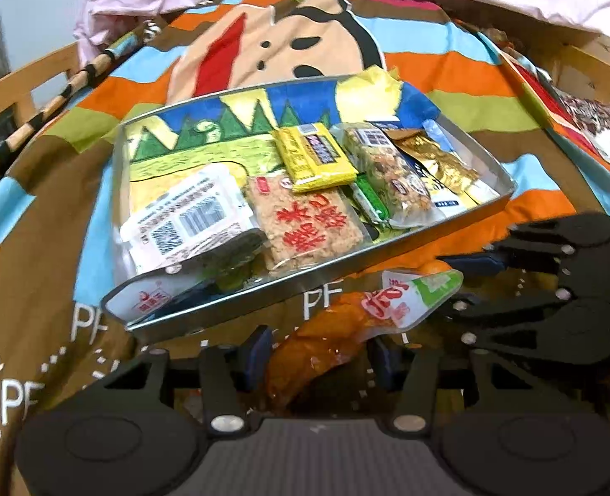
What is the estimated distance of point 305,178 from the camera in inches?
9.14

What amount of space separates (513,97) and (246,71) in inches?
15.96

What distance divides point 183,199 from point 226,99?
172 mm

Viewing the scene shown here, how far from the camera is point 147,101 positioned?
1.035ft

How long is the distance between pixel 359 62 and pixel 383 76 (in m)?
0.056

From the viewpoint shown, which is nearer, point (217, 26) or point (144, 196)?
point (144, 196)

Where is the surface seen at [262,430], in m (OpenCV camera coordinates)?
(-0.009, 0.038, 0.056)

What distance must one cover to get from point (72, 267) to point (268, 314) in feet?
0.464

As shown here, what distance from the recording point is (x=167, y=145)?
0.298 metres

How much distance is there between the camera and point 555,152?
299 mm

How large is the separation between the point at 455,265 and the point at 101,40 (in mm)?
759

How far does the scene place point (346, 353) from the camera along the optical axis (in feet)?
0.420

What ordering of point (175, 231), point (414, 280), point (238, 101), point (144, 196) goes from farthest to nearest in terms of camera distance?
1. point (238, 101)
2. point (144, 196)
3. point (175, 231)
4. point (414, 280)

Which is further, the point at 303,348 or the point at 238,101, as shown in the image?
the point at 238,101

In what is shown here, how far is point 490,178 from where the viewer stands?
275 mm

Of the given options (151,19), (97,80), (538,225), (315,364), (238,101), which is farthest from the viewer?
(151,19)

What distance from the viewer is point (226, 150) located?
11.78 inches

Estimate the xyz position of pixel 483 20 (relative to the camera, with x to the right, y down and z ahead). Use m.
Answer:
(0.388, -0.518, 0.466)

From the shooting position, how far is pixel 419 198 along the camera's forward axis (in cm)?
23.1

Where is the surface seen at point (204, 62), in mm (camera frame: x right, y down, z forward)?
(-136, -249, 346)

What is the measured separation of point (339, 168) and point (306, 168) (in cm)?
2.6

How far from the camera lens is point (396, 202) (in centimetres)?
23.1

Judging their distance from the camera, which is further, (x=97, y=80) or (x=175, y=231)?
(x=97, y=80)
